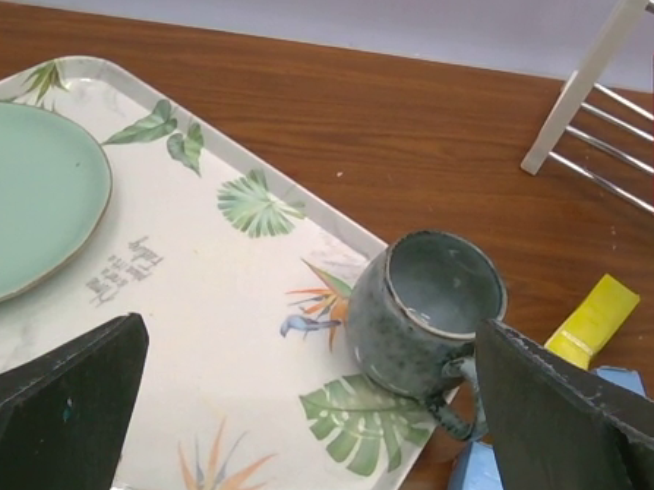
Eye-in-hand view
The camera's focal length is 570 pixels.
Prompt: Is the hand placed to the right of the grey mug? Return a boolean.
Response: false

Prompt: In the wrist camera's frame, what's the left/right, up/down and forward/back translation from the grey mug at (423, 296) to the leaf-patterned tray at (267, 457)? I need it in centimeters. Count left and down and forward as positive.
Response: [10, 9, -7]

